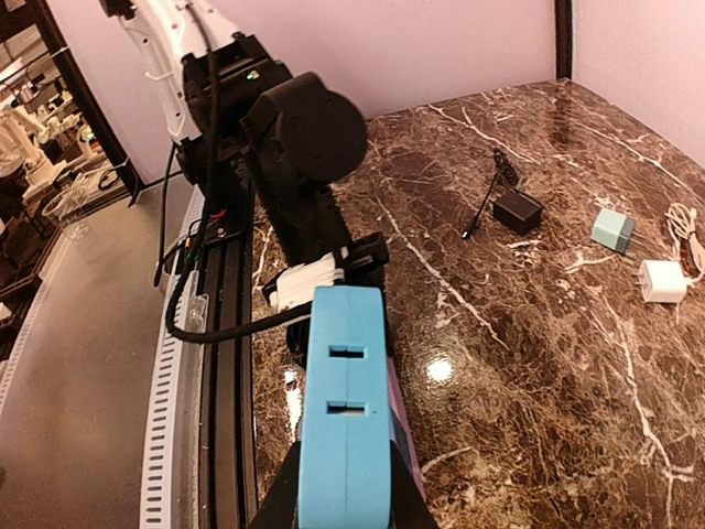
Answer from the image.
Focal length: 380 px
Question: Is the point at (x=149, y=308) nearer than 30 centimeters to the camera or not?
Answer: Nope

Question: How far away from the viewer does the point at (x=430, y=482) sit in centimeters?
Answer: 25.3 centimeters

Question: Depth to the point at (x=609, y=284), please. [centimeters]
Answer: 32.3 centimeters

